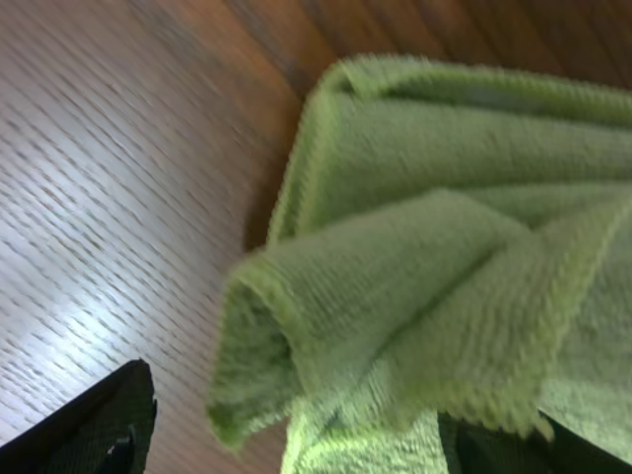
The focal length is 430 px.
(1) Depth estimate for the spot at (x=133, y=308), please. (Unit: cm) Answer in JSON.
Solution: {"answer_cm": 13.1}
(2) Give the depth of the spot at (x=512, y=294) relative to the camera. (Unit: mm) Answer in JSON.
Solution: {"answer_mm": 88}
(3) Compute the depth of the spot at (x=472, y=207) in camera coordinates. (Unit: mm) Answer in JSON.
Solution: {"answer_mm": 111}
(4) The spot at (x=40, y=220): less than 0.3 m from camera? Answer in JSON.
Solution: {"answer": true}
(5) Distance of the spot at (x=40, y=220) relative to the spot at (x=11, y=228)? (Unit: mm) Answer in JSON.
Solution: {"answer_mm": 9}
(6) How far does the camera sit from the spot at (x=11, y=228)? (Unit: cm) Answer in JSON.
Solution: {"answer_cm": 12.2}
